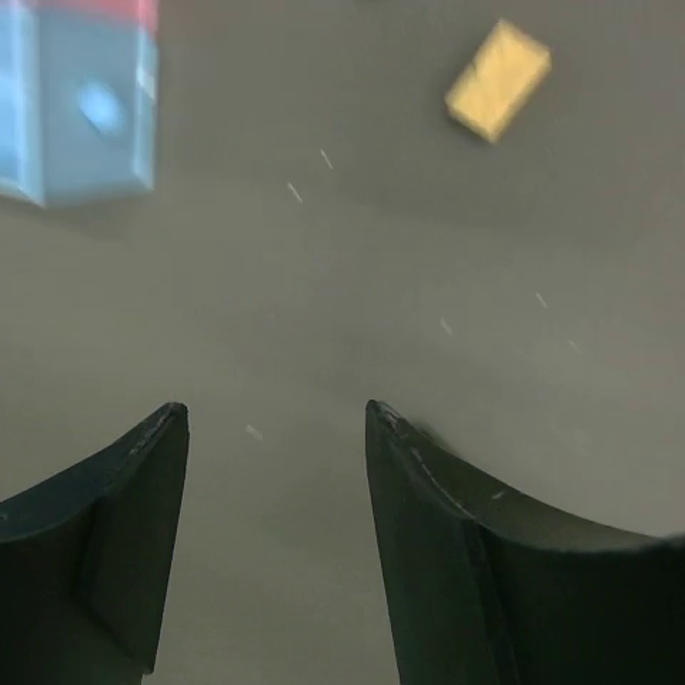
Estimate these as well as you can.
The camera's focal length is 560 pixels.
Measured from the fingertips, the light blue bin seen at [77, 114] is 6.8 inches away.
